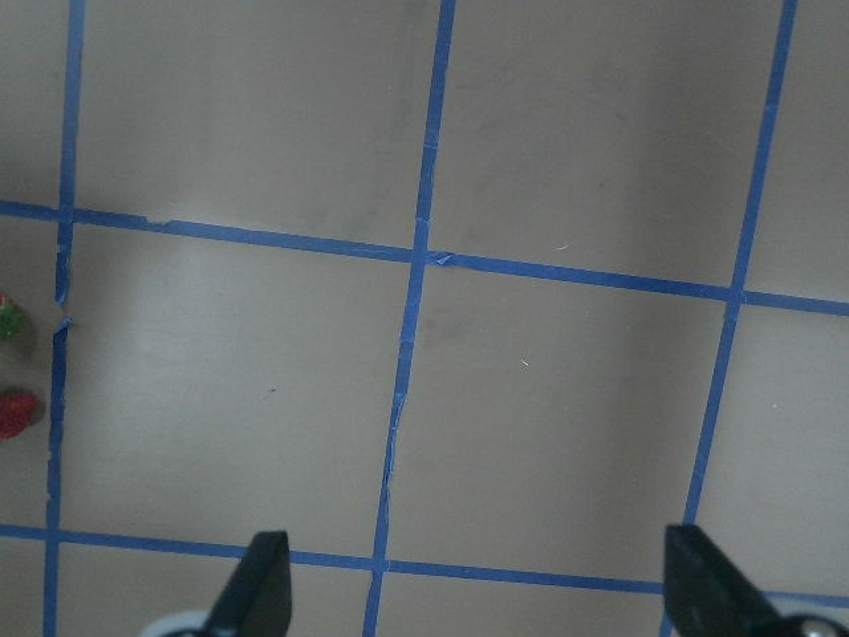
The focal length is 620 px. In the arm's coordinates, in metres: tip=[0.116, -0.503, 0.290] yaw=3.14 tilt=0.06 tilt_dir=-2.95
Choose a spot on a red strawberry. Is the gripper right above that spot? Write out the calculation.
Red strawberry: at (19, 405)
Where the gripper would land: (422, 363)
Error right in the image ≈ -0.281 m
Error up in the image ≈ -0.018 m
Image right, in the arm's axes = (cos(yaw), sin(yaw)) = (cos(3.14), sin(3.14)) = (-1.000, 0.002)
Image up, in the arm's axes = (-sin(yaw), cos(yaw)) = (-0.002, -1.000)
Move = error right × image right + error up × image up = -0.281 × (-1.000, 0.002) + (-0.018) × (-0.002, -1.000) = (0.281, 0.017) m
Target = tip + move = (0.116, -0.503) + (0.281, 0.017) = (0.397, -0.486) m
Distance to move = √(0.281² + 0.017²) = 0.282 m
Lined up (within 0.02 m)? 0.282 ≥ 0.02, so no
